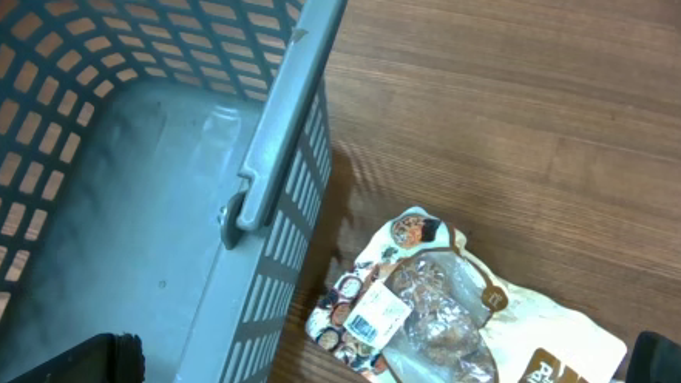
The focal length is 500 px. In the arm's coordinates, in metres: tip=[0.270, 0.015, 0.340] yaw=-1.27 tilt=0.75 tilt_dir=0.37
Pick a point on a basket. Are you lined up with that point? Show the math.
Basket: pixel (108, 30)
Going straight down, the gripper lands at: (400, 340)
Gap right in the picture ≈ -0.238 m
Gap up in the picture ≈ 0.242 m
Picture right, in the arm's axes = (cos(yaw), sin(yaw)) = (cos(-1.27), sin(-1.27)) = (0.296, -0.955)
Picture up, in the arm's axes = (-sin(yaw), cos(yaw)) = (0.955, 0.296)
Move = gap right × picture right + gap up × picture up = -0.238 × (0.296, -0.955) + 0.242 × (0.955, 0.296) = (0.161, 0.299) m
Target = tip + move = (0.270, 0.015) + (0.161, 0.299) = (0.431, 0.314) m
Distance to move = √(0.161² + 0.299²) = 0.340 m
Lined up (within 0.02 m)? 0.340 ≥ 0.02, so no
